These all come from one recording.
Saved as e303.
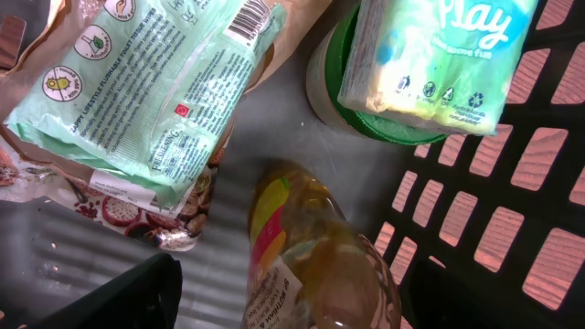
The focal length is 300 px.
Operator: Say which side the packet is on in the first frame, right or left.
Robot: Right
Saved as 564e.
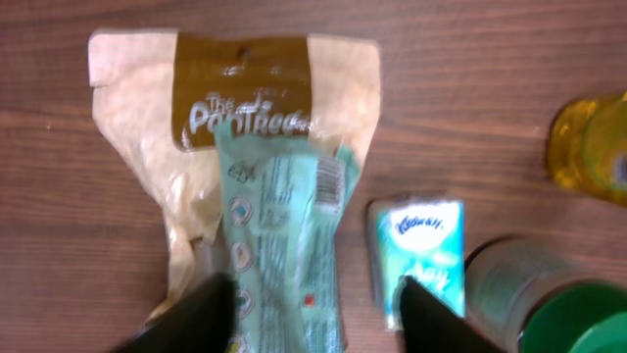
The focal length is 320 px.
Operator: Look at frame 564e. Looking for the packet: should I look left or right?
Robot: Right
